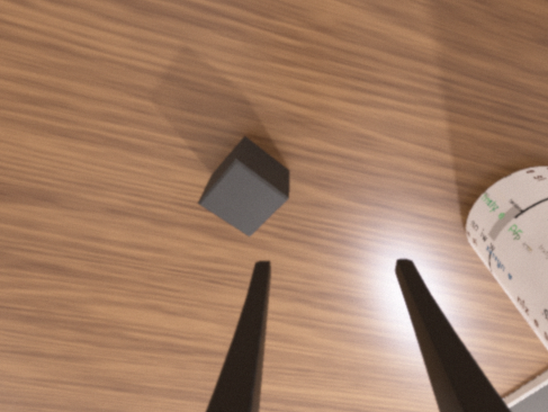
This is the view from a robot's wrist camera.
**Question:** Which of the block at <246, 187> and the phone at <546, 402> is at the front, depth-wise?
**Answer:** Looks like the block.

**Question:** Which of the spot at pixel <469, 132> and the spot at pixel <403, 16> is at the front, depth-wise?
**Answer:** Looks like the spot at pixel <403, 16>.

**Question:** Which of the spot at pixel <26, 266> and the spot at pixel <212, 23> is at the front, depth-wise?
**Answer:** Looks like the spot at pixel <212, 23>.

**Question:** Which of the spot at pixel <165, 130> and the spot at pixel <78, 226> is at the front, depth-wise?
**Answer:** Looks like the spot at pixel <165, 130>.

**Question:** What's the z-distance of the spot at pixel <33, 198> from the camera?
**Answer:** Roughly 19.3cm from the viewpoint.

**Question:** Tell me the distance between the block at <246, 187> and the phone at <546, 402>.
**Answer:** About 34.0cm, straight-line.

